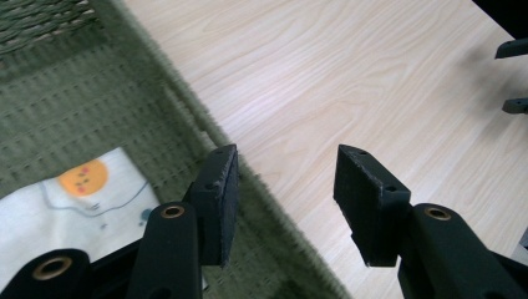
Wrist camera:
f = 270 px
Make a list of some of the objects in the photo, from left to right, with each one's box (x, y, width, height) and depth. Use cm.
- green woven basket: [0, 0, 347, 299]; 26.1 cm
- white printed cloth: [0, 148, 158, 142]; 21.6 cm

